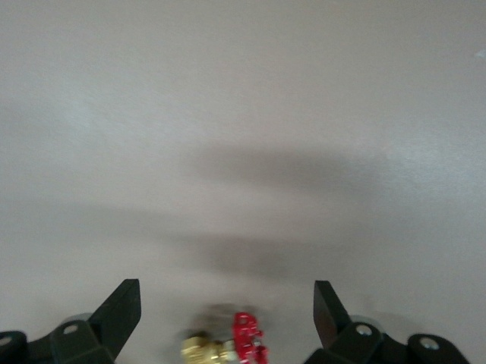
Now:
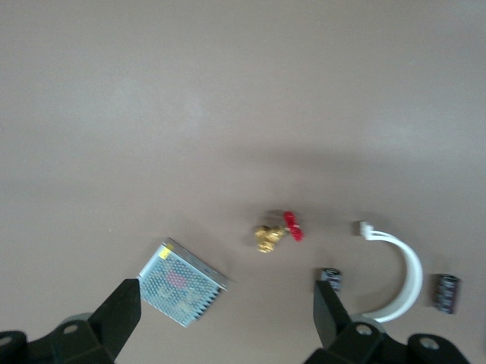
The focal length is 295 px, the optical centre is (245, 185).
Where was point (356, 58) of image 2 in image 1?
[385, 39]
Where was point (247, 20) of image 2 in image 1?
out of view
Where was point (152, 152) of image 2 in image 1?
out of view
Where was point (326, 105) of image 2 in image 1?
[326, 121]
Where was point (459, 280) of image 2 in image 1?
out of view
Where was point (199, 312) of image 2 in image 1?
out of view
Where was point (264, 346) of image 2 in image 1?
out of view
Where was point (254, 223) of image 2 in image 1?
[184, 325]
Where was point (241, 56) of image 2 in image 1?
[170, 17]
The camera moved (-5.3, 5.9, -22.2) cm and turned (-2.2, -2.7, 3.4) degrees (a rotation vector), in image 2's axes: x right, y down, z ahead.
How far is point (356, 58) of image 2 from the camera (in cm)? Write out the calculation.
In image 1: (385, 39)
Lens distortion: small
Corrected for the turn = (385, 39) rotated by (2.2, 2.7, -3.4) degrees = (396, 12)
Shift in y = 12 − 58 = -46 px
Pixels from centre = 12 − 185 = -173 px
Depth = (focal length × move down − pixels from centre × move ahead) ÷ shift = (295 × 5.9 − (-173) × (-22.2)) ÷ (-46) = (1740.5 − 3840.6) ÷ (-46) = -2100.1 ÷ (-46) = 45.7 cm
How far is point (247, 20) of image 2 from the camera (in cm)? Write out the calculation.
In image 1: out of view, so can't triangulate
Depth ≈ 44.8 cm
